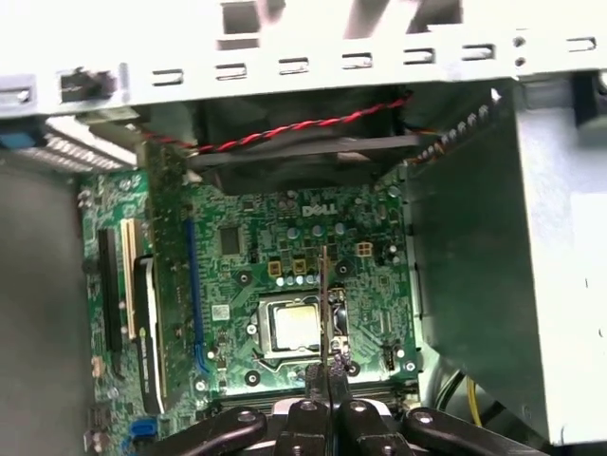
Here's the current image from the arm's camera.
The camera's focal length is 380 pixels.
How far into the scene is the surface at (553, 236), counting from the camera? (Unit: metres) 0.144 m.
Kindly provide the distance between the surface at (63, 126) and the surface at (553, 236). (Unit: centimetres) 22.5 cm.
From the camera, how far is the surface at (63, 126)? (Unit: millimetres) 183 mm.
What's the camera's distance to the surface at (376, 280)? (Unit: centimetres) 28.6 cm.
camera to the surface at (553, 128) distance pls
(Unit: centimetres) 14.5 cm.
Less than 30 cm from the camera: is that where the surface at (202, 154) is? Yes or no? Yes.
